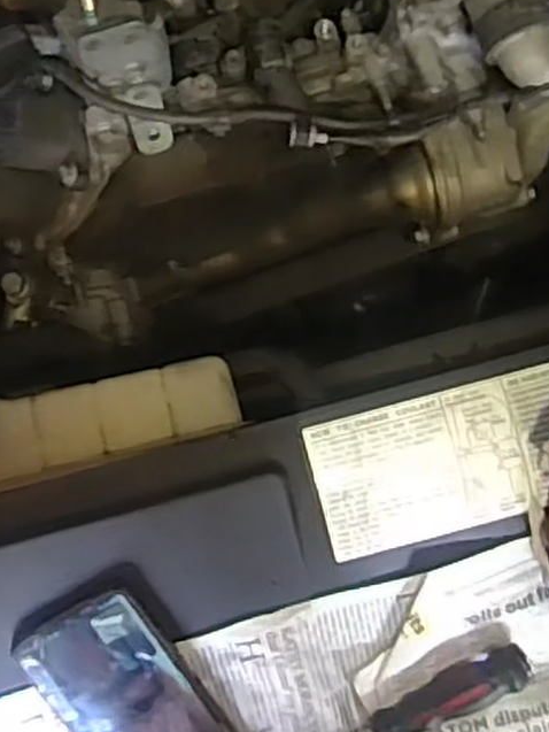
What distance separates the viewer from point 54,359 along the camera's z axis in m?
0.686

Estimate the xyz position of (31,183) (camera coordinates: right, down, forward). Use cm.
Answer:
(-17.0, -12.8, 59.8)

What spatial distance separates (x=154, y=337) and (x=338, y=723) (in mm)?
326

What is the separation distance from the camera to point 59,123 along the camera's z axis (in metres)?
0.585

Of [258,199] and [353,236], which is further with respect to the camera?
[353,236]

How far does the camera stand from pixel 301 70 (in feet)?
2.184

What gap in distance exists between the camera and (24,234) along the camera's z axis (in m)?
0.637

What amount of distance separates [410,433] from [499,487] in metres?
0.060

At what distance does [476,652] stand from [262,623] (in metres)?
0.130

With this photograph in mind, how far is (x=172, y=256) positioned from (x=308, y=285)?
13.0cm

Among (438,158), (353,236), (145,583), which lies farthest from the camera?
(353,236)

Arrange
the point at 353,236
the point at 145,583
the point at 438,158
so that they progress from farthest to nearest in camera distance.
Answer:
the point at 353,236 → the point at 438,158 → the point at 145,583

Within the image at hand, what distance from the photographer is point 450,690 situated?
53.9 cm

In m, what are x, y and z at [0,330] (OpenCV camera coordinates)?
(-0.215, -0.028, 0.669)

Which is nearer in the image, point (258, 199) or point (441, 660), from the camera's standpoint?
point (441, 660)

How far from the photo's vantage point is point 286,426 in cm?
50.1

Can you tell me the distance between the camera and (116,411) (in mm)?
515

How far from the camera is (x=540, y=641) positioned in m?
0.541

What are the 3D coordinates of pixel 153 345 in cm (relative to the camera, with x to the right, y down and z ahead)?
(-10.0, -1.7, 70.7)

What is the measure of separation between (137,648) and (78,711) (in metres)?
0.054

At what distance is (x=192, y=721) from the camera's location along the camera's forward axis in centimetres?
50.8

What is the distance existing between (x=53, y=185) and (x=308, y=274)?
28.1cm
